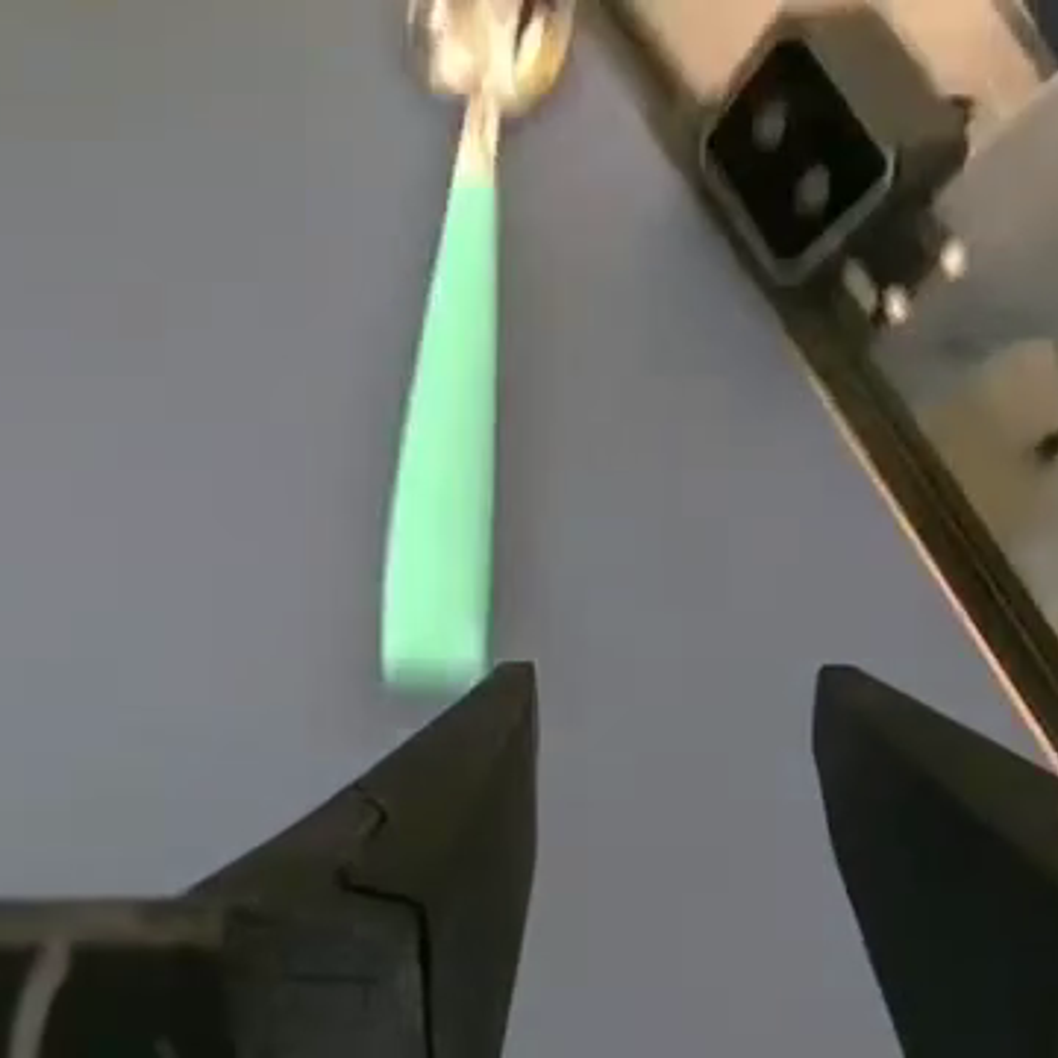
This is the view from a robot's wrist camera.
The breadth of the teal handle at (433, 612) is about 2 cm.
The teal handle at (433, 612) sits 17 cm from the camera.
